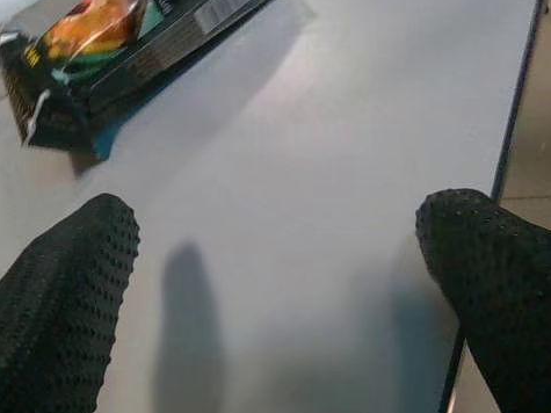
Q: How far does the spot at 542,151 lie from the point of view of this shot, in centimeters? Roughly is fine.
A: 10 cm.
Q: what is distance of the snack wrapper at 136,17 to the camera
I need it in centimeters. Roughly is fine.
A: 14 cm.
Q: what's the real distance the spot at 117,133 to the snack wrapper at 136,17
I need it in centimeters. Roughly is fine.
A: 4 cm.
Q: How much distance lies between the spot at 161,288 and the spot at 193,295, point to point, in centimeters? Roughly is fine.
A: 1 cm.
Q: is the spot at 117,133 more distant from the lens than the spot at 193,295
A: Yep.
